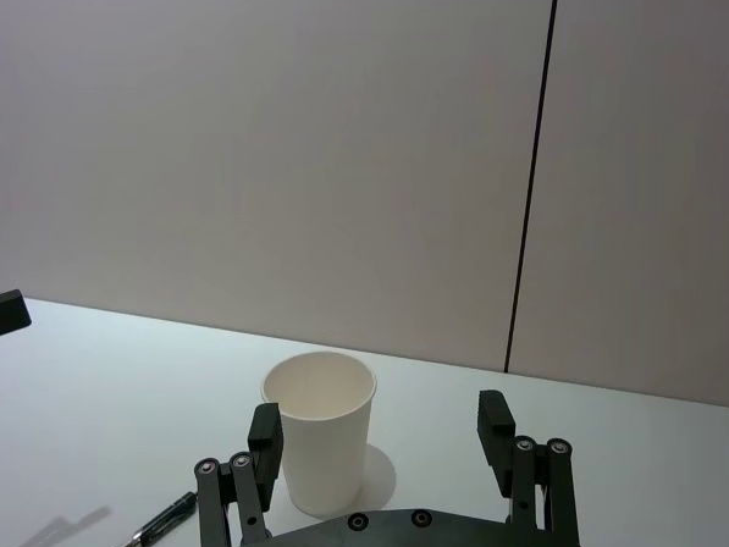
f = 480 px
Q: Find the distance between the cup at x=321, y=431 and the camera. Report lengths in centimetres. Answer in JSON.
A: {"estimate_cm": 34.1}
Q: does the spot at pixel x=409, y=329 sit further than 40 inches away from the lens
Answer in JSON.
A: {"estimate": false}
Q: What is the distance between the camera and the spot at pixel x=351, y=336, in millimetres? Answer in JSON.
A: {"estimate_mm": 622}
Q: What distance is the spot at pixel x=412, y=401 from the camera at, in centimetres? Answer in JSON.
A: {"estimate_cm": 53.1}
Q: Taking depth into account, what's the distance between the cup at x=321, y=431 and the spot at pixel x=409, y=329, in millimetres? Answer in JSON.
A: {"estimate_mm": 269}
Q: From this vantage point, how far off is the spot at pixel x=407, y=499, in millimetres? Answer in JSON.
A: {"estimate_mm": 417}
